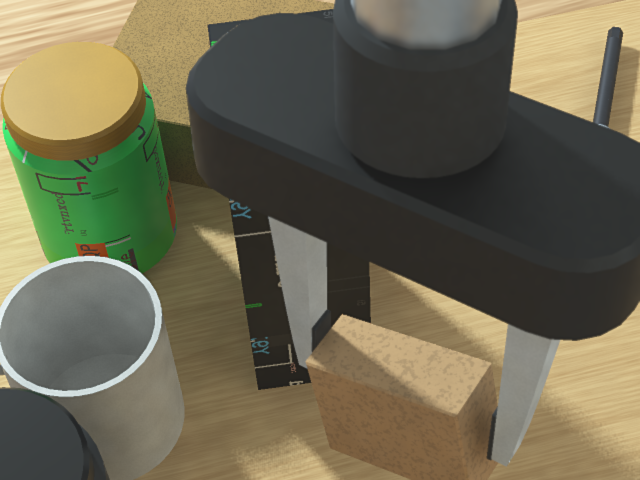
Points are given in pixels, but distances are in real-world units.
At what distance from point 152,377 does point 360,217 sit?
0.260m

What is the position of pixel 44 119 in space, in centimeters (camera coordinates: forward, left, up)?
(66.5, 13.5, 5.9)

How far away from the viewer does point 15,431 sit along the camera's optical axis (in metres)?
0.541

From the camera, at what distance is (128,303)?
674mm

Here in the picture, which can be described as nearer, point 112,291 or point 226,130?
point 226,130

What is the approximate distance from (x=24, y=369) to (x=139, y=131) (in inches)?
5.16

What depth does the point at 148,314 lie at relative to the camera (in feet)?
2.187

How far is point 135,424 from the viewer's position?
2.107ft

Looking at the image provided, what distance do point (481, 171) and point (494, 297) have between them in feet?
0.119

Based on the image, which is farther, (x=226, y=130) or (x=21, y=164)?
(x=21, y=164)

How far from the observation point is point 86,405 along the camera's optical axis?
0.614m

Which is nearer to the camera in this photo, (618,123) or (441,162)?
(441,162)

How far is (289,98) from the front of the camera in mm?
411

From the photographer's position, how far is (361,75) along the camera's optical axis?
0.365 m

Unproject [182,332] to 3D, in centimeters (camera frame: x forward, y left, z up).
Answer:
(72.9, 7.4, -5.0)

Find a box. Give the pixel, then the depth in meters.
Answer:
[404, 402], 0.481 meters

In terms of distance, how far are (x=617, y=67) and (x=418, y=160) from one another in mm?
473

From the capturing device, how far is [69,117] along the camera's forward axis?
0.665m
